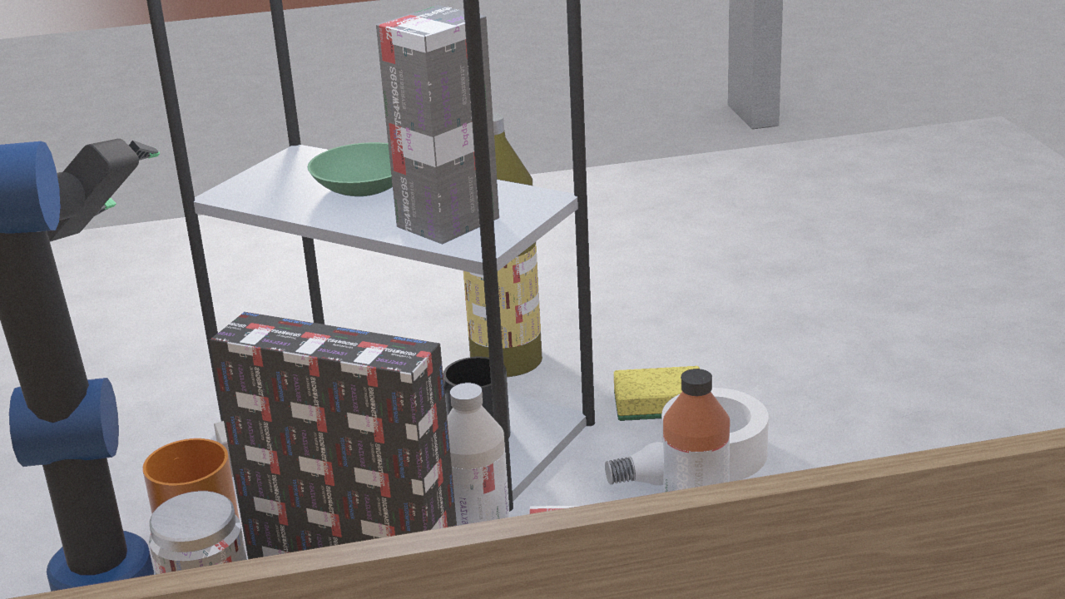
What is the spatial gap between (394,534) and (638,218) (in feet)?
3.069

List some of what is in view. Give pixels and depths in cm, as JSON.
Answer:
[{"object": "bottle", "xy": [695, 436], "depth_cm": 134.7}, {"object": "bowl", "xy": [354, 169], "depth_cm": 153.4}]

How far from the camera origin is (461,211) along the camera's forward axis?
1.373 meters

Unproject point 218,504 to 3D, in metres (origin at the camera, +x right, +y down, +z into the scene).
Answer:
(-0.276, 0.181, 1.247)

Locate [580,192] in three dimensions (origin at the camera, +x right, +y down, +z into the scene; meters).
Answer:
(0.049, -0.110, 1.452)

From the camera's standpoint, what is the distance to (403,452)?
119.8 centimetres

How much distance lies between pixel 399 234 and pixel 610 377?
39.0cm

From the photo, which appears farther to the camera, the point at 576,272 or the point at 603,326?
the point at 576,272

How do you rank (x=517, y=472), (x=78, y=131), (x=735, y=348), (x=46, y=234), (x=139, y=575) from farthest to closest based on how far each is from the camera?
(x=78, y=131)
(x=735, y=348)
(x=517, y=472)
(x=139, y=575)
(x=46, y=234)

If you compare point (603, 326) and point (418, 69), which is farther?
point (603, 326)

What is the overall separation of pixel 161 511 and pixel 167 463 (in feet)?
0.508

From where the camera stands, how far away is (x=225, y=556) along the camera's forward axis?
1226 mm

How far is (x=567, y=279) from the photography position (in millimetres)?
1912

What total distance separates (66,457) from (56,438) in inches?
0.93

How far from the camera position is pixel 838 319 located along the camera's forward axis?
177.4cm

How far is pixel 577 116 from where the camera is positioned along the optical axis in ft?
4.640

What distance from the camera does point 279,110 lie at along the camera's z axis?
15.141 ft

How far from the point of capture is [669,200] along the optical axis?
2.129m
